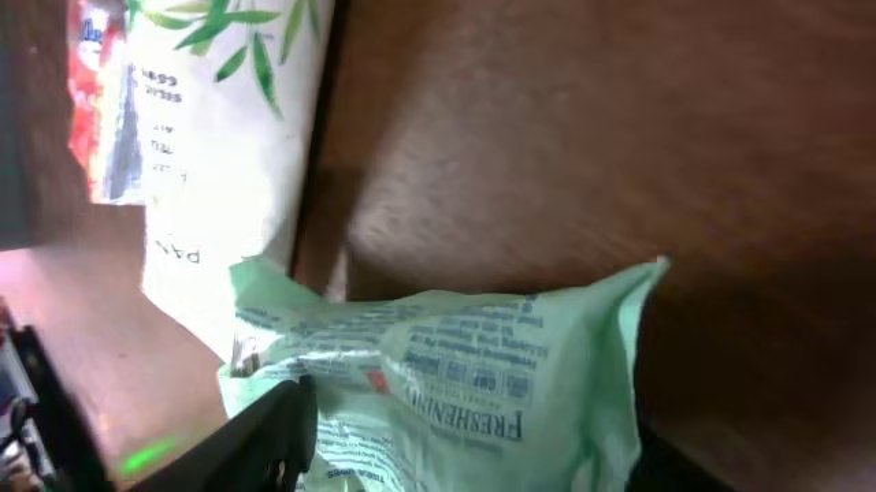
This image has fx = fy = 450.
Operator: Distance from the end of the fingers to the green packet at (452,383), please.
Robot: 0.7 inches
